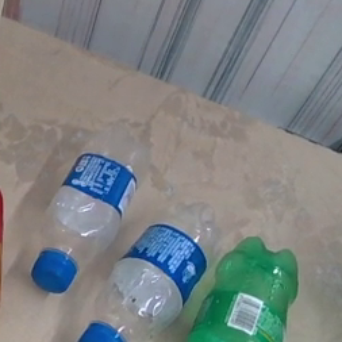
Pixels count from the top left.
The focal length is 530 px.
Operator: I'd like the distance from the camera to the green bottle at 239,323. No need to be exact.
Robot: 36 centimeters.
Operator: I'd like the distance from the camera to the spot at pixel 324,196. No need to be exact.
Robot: 60 centimeters.
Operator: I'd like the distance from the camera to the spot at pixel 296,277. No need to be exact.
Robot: 42 centimeters.
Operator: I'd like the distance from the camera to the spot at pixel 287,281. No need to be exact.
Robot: 41 centimeters.
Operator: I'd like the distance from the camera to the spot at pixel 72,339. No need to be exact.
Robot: 37 centimeters.
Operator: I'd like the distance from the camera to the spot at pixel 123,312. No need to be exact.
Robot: 35 centimeters.
